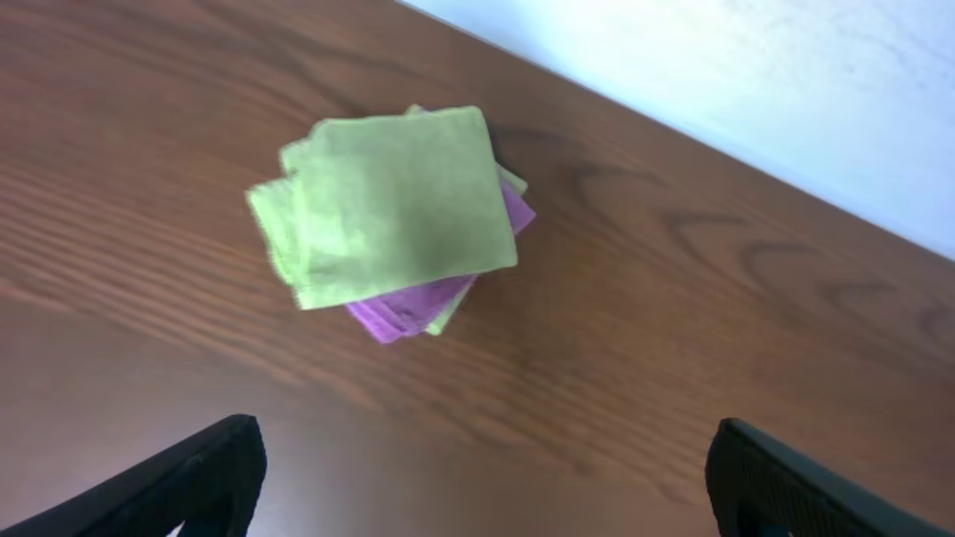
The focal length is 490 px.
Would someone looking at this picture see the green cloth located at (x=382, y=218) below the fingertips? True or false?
False.
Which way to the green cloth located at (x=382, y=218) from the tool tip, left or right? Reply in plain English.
Easy: left.
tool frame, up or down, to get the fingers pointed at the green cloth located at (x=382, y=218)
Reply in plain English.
You'd move down.
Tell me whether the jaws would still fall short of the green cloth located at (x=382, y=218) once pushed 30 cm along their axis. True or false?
False
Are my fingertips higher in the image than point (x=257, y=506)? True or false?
True.
